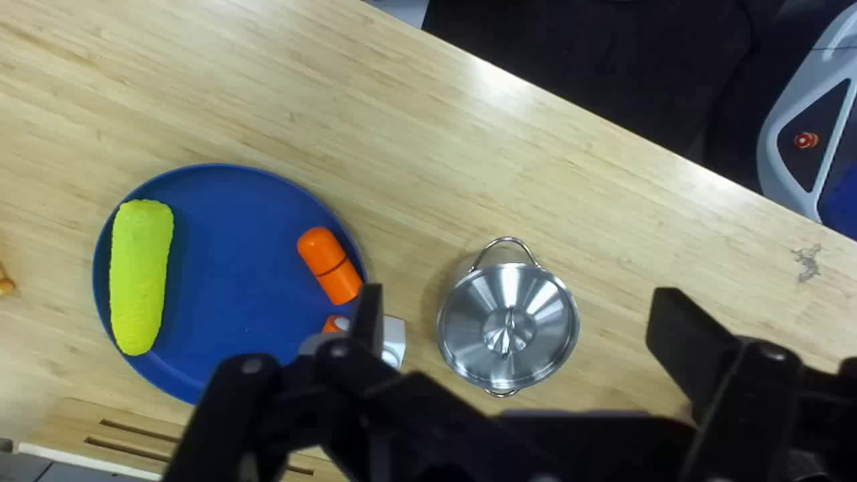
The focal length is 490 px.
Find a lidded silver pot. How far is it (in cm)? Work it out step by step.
Location: (509, 328)
Opposite edges: (456, 373), (554, 275)
Size in the image = √((554 − 456)² + (373 − 275)²) = 139 px
True size ≈ 12.0 cm
Depth = focal length × true size / size in the image = 490 × 12.0 / 139 = 42.3 cm
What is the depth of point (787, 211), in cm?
45.1
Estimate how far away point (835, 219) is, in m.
1.000
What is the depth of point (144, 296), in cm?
42.4
